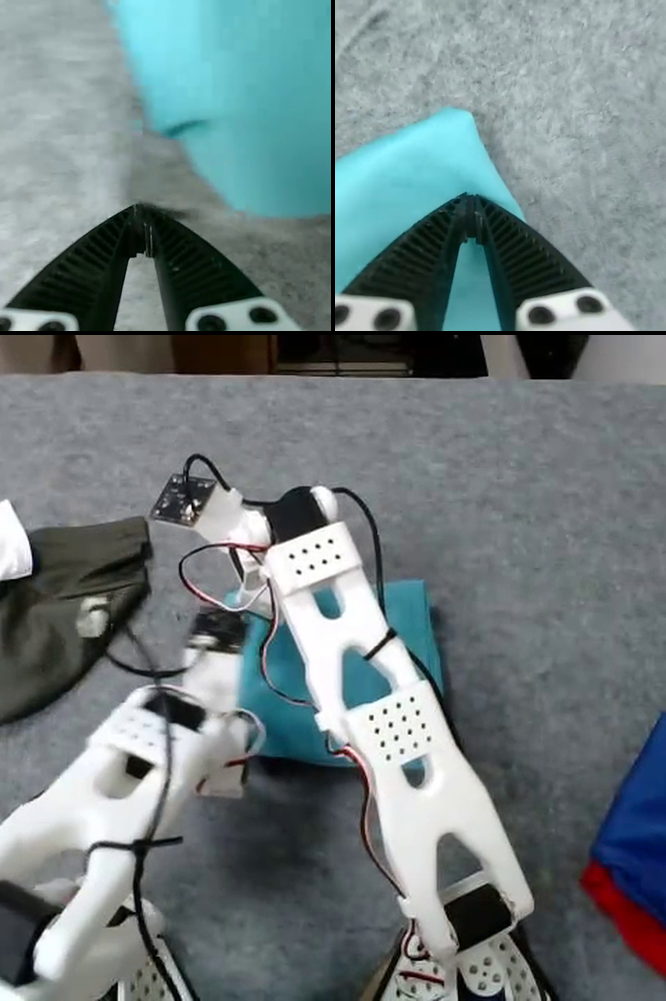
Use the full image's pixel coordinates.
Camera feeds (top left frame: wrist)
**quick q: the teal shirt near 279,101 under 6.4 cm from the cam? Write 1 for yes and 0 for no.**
0

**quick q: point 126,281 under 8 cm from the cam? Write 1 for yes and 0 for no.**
0

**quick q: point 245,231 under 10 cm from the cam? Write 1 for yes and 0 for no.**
0

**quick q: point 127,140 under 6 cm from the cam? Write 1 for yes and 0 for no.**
0

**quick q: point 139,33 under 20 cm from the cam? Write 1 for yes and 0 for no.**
1

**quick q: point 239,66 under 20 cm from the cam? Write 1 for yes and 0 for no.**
1

